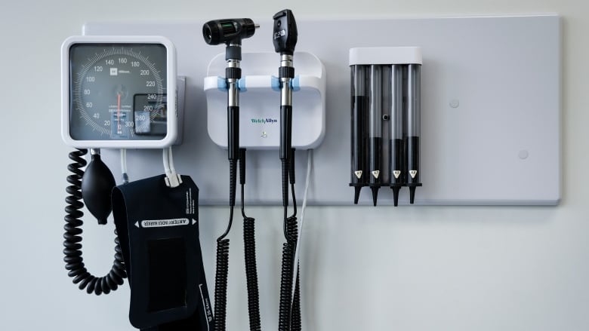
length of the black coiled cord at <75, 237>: 0.22 m
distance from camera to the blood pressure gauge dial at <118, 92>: 1.06 m
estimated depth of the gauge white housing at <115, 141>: 1.05 m
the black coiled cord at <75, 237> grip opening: 0.08 m
